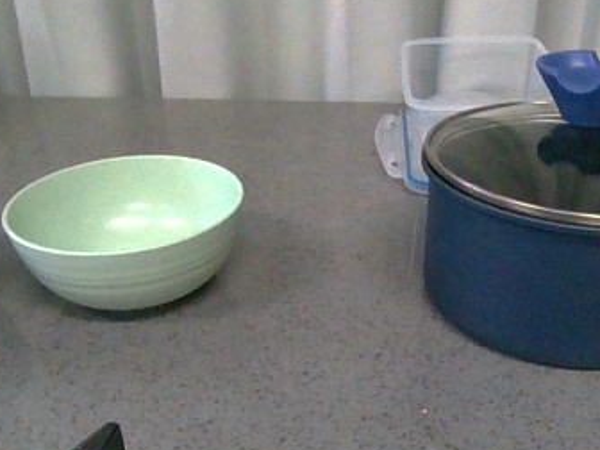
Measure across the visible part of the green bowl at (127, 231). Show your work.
Real size ≈ 12.2 cm
Edge pixels: (6, 233), (234, 233)
Size in pixels = 234 − 6 = 228 px
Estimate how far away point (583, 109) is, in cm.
35.2
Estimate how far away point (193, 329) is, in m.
0.390
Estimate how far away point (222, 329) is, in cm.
39.0
